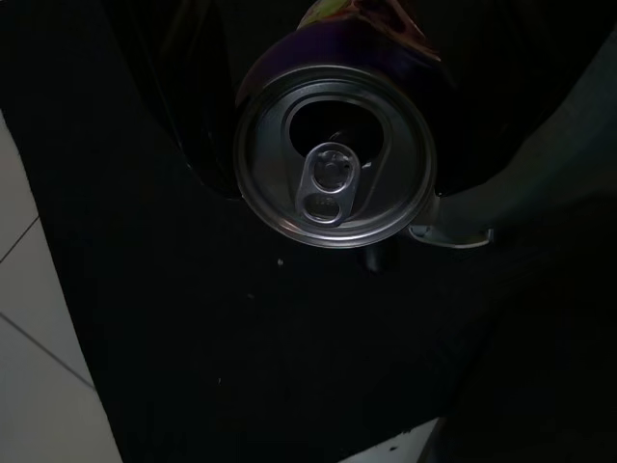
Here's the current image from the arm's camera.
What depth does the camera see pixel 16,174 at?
0.606 m
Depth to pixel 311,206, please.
0.089 m
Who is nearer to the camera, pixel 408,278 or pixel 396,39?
Pixel 396,39
